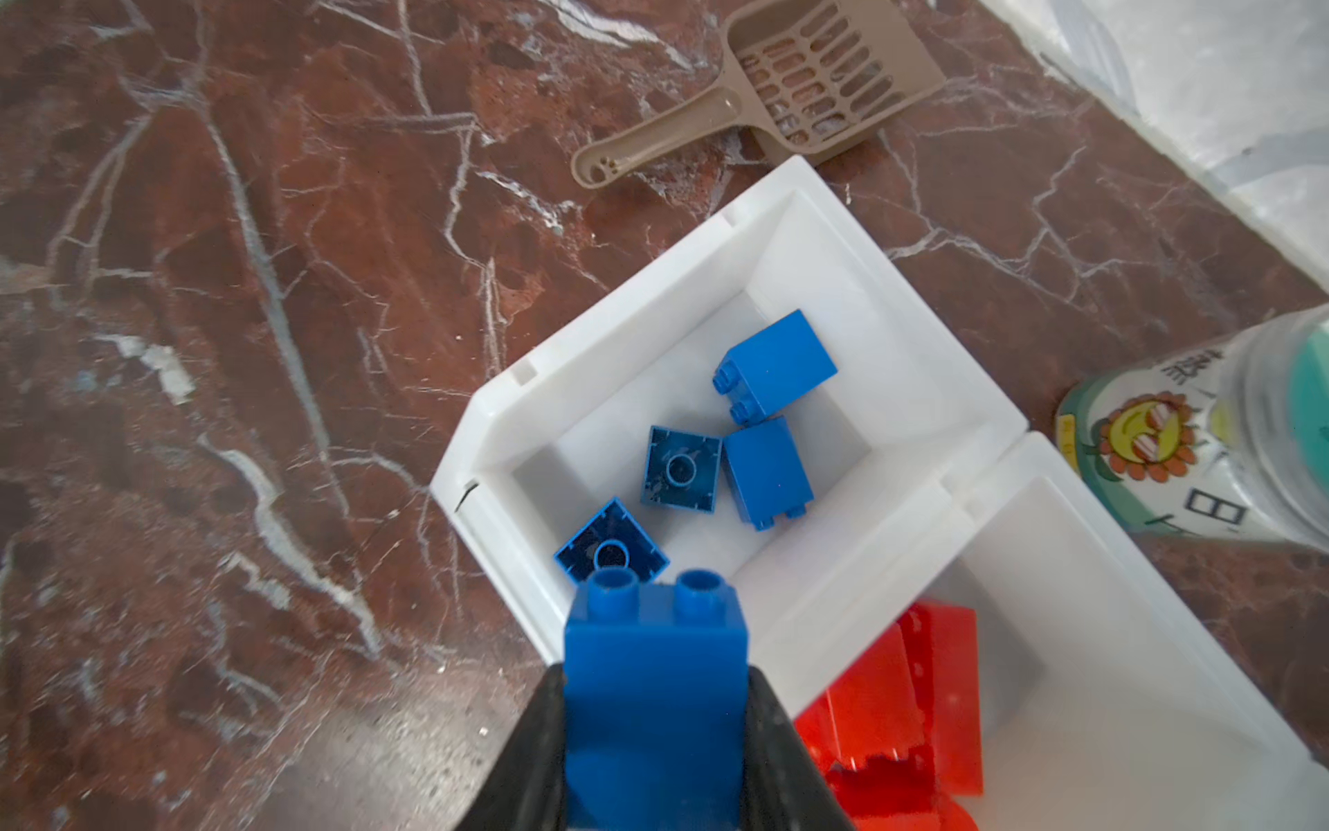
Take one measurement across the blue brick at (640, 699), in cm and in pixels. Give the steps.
Actual span ≈ 3.1 cm
Edge pixels: (565, 699), (747, 699)
Span in pixels = 747 - 565 = 182 px
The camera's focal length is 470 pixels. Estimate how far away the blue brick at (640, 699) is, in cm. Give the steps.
Depth = focal length * actual span / span in pixels = 470 * 3.1 / 182 = 8.0 cm
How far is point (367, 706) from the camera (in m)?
0.203
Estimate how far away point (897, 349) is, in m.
0.174
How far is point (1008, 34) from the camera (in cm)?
28.5
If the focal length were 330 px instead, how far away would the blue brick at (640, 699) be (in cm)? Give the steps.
Depth = focal length * actual span / span in pixels = 330 * 3.1 / 182 = 5.6 cm
